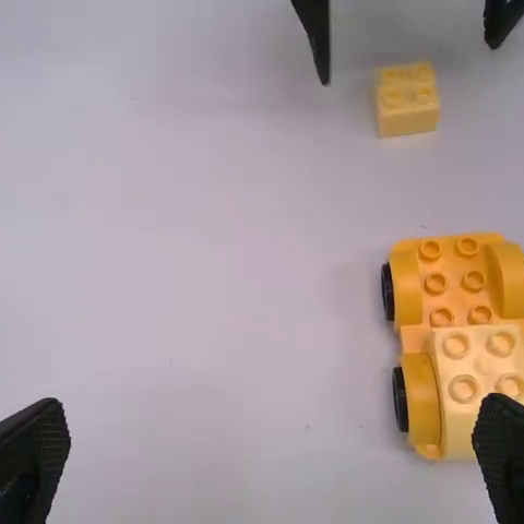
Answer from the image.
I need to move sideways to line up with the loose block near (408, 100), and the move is 7.6 centimetres to the right.
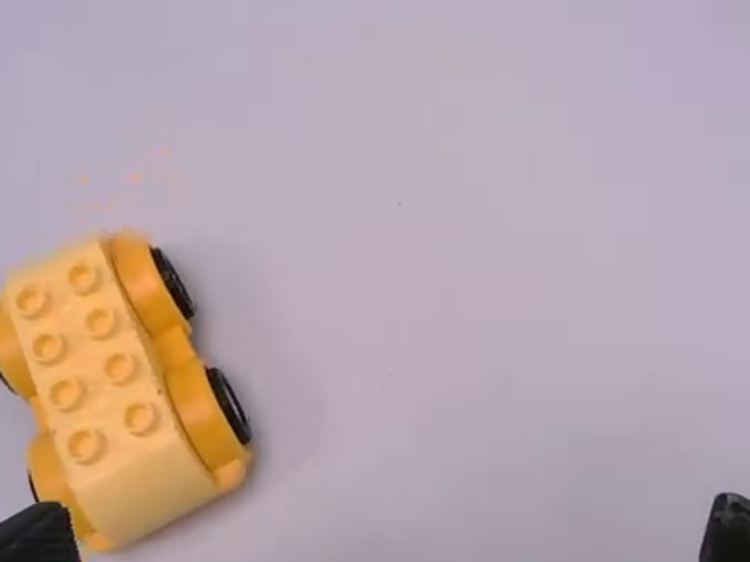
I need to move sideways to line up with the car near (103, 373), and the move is 7.8 centimetres to the left.
